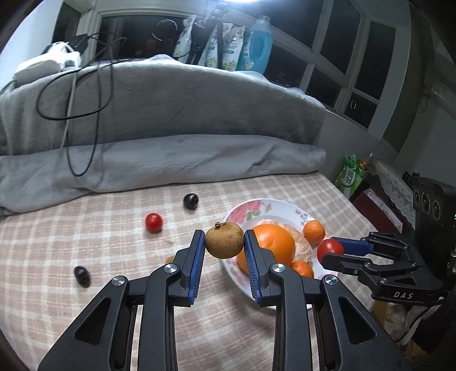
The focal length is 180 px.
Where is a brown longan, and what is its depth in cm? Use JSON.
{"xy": [224, 240], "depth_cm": 10.9}
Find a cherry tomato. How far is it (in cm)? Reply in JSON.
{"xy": [154, 223], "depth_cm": 21.3}
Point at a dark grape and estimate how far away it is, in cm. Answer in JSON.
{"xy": [190, 200], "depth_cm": 26.2}
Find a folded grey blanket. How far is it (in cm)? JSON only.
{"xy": [160, 160], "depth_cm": 26.7}
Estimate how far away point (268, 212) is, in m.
0.271
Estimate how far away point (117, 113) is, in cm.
22.5
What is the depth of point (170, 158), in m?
0.276
